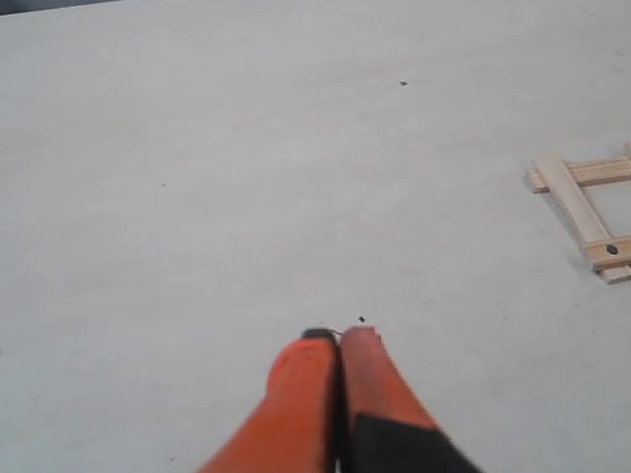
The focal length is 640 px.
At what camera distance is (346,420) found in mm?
100

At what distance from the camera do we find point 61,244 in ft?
1.418

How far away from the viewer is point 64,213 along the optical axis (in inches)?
17.68

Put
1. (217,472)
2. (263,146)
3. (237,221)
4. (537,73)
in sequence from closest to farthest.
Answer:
(217,472), (237,221), (263,146), (537,73)

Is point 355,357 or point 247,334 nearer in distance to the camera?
point 355,357

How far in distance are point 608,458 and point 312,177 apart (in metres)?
0.259

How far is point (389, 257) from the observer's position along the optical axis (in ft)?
1.400

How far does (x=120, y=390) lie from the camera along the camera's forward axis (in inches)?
14.51

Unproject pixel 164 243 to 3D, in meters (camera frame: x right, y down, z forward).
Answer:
(-0.101, 0.005, 0.433)

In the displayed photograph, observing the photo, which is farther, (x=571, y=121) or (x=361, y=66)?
(x=361, y=66)

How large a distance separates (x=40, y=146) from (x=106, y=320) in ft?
0.563

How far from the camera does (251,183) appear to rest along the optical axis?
46.8 centimetres

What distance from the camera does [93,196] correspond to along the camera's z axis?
0.459 metres

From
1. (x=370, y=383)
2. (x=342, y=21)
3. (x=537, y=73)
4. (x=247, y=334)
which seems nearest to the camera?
(x=370, y=383)

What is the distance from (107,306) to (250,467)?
1.148 ft

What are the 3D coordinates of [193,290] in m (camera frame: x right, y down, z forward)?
(-0.077, 0.034, 0.410)

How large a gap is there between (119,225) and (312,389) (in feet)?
1.233

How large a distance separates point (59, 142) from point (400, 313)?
0.291m

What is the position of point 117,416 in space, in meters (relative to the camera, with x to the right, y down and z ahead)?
(-0.107, 0.097, 0.359)

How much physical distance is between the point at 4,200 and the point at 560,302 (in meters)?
0.380

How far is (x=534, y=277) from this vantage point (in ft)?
1.370

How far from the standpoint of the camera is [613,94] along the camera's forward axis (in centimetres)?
53.6

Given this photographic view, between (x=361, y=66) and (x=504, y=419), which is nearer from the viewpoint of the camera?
(x=504, y=419)
